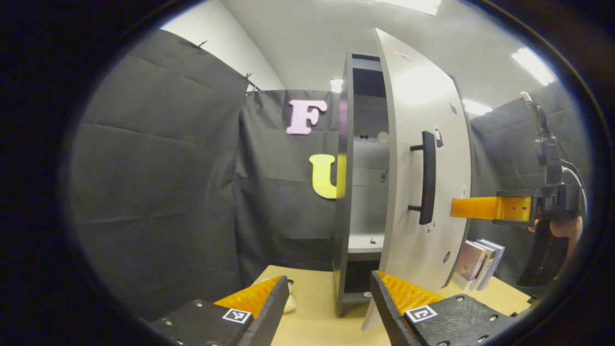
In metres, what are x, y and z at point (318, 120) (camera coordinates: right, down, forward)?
(0.073, -0.419, 1.188)

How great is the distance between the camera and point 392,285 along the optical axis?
9.4cm

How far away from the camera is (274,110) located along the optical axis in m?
1.164

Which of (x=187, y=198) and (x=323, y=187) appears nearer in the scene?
(x=187, y=198)

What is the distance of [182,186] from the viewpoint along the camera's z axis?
2.427 ft

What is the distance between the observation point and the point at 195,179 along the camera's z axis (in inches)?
32.30

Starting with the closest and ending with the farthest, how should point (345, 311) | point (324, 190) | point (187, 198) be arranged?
point (345, 311) → point (187, 198) → point (324, 190)

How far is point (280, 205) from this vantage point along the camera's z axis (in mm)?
1052

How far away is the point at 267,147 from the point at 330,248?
0.839 m

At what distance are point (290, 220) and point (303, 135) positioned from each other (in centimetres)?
61.9

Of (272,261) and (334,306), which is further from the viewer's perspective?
(272,261)

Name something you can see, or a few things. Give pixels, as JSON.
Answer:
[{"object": "cabinet door", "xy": [420, 165]}]

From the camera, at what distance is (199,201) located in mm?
827

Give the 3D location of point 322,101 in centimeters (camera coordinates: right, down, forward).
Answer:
(10.0, -60.5, 119.7)

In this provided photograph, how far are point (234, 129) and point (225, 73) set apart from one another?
0.488 m

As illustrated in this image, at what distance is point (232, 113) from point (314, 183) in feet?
2.645

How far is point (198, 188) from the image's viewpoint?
32.58 inches

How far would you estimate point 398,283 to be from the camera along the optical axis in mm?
96
